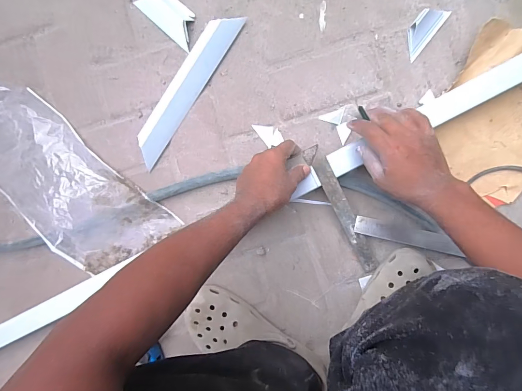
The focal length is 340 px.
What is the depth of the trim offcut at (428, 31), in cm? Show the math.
Edges: (449, 11), (410, 61)
Actual size ≈ 11.1 cm
Size in pixels = sqrt((449 - 410)^2 + (61 - 11)^2) = 63 px
Distance from the camera = focal length * actual size / size in pixels = 340 * 11.1 / 63 = 59.9 cm
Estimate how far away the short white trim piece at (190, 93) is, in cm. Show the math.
Edges: (240, 17), (145, 166)
Actual size ≈ 32.9 cm
Size in pixels = sqrt((240 - 145)^2 + (166 - 17)^2) = 177 px
Distance from the camera = focal length * actual size / size in pixels = 340 * 32.9 / 177 = 63.2 cm
